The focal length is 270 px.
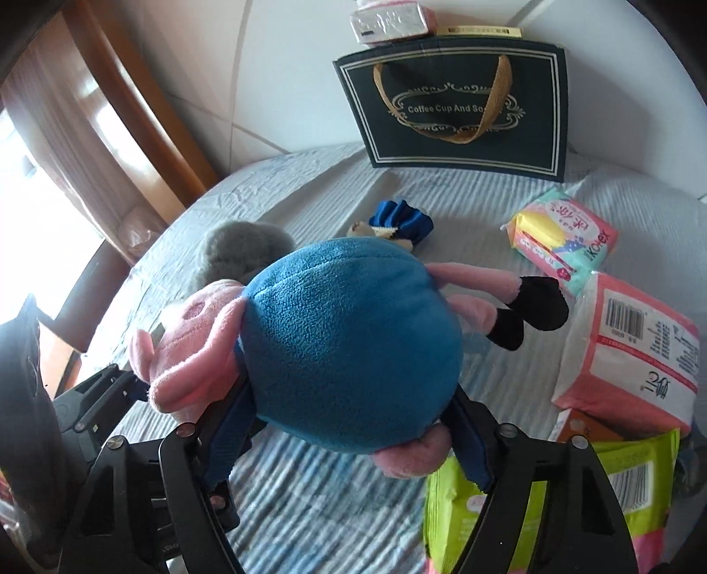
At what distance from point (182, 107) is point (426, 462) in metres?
0.91

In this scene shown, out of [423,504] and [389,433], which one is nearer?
[389,433]

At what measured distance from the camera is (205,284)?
0.20 metres

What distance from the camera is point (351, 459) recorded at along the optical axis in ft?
0.53

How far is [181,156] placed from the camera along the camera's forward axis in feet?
1.84

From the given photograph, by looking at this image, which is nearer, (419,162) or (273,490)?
(273,490)

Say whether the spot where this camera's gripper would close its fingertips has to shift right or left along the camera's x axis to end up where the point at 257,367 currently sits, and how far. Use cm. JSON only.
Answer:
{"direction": "left", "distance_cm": 3.4}

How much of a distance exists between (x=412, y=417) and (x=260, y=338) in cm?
6.0

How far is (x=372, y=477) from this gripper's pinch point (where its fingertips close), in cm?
8.3

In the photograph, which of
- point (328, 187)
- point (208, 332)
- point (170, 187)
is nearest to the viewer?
point (208, 332)

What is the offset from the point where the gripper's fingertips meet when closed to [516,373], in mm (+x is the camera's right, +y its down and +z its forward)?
(114, 13, 27)

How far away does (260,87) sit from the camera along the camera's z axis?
421 mm

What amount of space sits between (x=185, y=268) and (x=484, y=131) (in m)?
0.48

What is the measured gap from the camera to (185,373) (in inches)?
3.48

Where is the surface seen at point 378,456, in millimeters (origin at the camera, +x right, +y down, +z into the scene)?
(11, 58, 89)

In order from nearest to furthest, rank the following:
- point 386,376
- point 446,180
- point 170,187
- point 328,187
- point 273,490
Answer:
point 386,376
point 273,490
point 446,180
point 328,187
point 170,187

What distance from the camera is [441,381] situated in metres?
0.09

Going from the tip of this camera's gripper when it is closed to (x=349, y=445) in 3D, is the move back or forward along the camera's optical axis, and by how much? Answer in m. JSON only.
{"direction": "back", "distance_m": 0.042}

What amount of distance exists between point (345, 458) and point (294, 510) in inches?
2.27

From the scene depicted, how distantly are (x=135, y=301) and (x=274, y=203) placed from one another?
1.146 feet

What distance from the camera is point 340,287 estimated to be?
3.47 inches

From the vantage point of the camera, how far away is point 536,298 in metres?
0.09

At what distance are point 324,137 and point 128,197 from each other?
4.365 feet

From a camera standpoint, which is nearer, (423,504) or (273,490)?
(423,504)

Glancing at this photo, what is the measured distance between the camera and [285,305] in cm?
9.1

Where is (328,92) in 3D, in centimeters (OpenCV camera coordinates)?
(-3.6, -38.4, 39.1)

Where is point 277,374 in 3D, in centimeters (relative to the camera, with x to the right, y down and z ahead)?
(-2.5, 2.5, 9.0)
